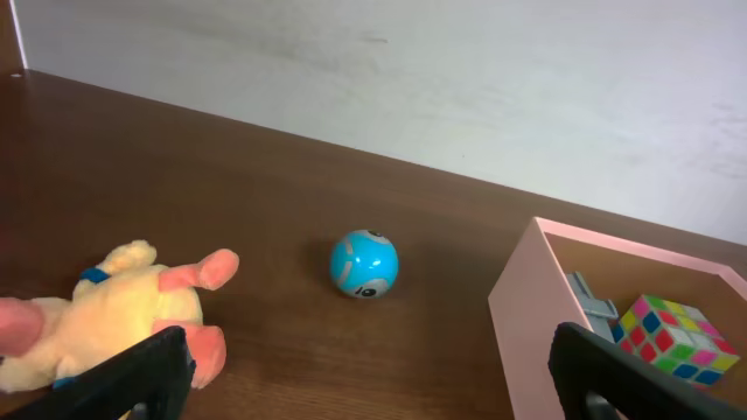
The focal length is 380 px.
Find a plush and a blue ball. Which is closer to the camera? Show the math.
Plush: at (63, 334), depth ≈ 20.3 cm
Blue ball: at (364, 267), depth ≈ 31.0 cm
Depths: 20.3 < 31.0
Closer to the camera: plush
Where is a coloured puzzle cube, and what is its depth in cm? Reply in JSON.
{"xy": [662, 331], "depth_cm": 31.9}
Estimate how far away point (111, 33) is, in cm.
55.0
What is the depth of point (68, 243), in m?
0.32
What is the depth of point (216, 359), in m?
0.20
